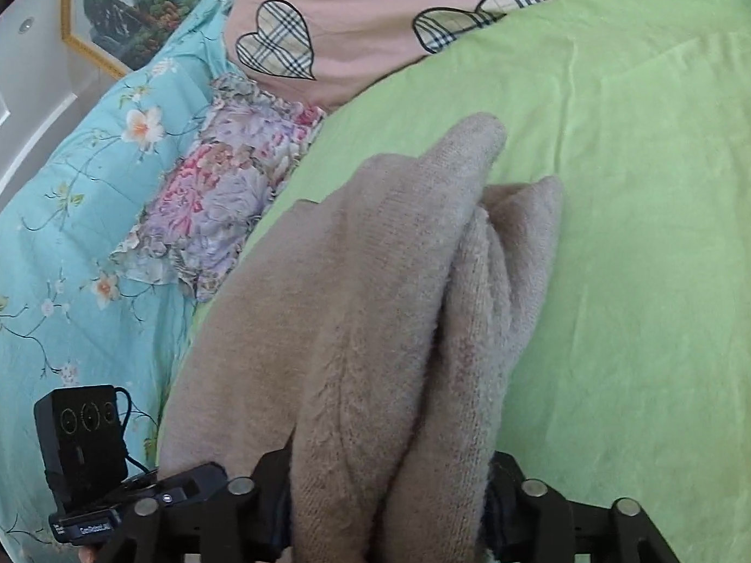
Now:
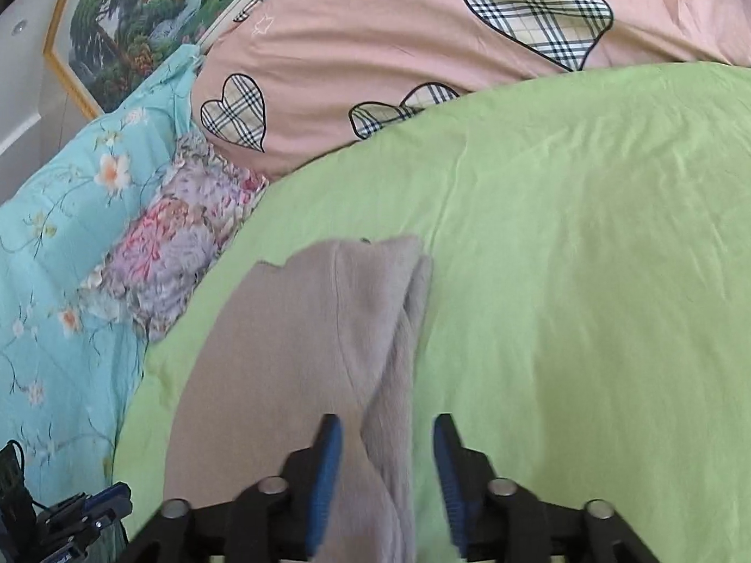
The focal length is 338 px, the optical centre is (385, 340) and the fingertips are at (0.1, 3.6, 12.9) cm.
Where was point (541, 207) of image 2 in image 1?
[700, 130]
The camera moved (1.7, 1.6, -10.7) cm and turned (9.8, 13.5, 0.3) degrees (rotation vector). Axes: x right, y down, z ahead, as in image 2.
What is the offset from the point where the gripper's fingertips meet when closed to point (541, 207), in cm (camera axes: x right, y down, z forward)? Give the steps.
Match in image 1: (700, 130)
Lens distortion: too large to triangulate
Depth ≈ 27.4 cm
Right of the camera ≈ 14.6 cm
Down from the camera ≈ -12.5 cm
Offset = (right, down, depth) - fingertips = (14.6, -12.5, 27.4) - (0.1, 3.6, 12.9) = (14.5, -16.1, 14.5) cm
Between the fingers? no
